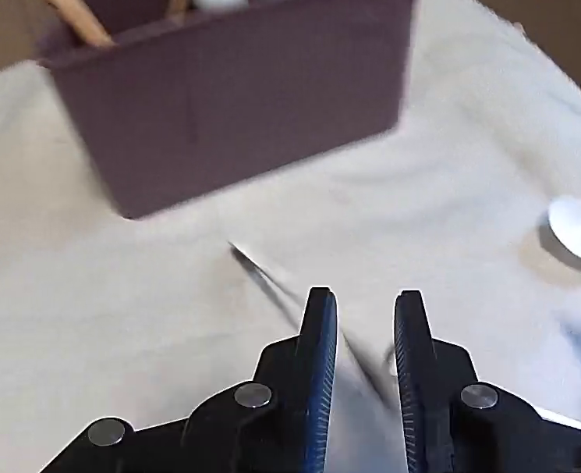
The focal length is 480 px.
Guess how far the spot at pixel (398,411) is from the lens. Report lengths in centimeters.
18.3 cm

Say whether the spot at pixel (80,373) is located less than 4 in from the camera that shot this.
no

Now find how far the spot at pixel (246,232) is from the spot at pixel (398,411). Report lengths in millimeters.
115 mm

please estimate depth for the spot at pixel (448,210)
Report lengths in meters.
0.239 m

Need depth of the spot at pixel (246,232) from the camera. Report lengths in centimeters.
24.4 cm

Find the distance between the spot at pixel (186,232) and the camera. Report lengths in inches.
9.7 in

